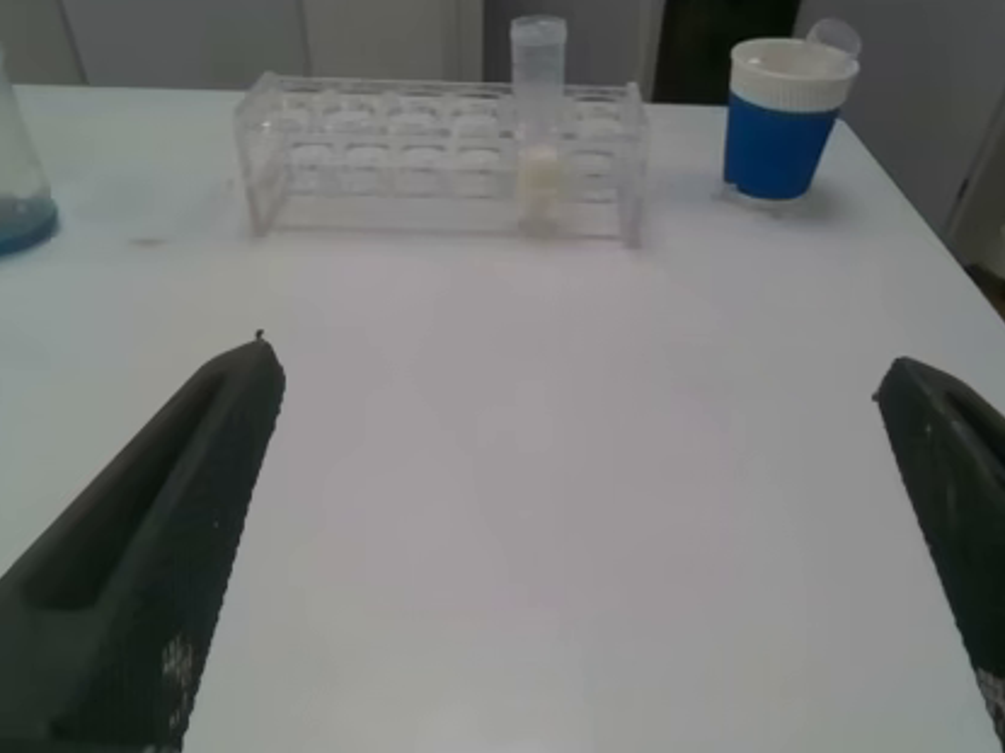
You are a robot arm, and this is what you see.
Q: Before I do anything, I need to know how wide the cup at x=793, y=73 is.
1: 9.4 cm
2: 2.7 cm
3: 6.2 cm
4: 4.1 cm
A: 3
Q: Please estimate the real-world length of the cup at x=793, y=73, taking its longest visible dimension.
1: 17.7 cm
2: 30.8 cm
3: 10.2 cm
A: 3
